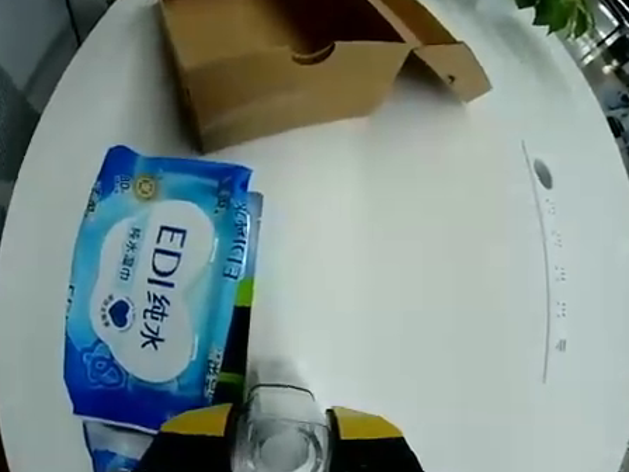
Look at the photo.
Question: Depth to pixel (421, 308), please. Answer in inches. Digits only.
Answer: 8.5

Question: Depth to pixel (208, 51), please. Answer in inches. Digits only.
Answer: 9.5

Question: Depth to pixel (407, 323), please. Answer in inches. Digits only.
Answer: 8.3

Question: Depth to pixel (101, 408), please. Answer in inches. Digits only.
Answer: 4.8

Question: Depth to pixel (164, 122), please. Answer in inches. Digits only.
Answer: 8.4

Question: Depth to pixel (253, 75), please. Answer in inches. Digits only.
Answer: 6.1

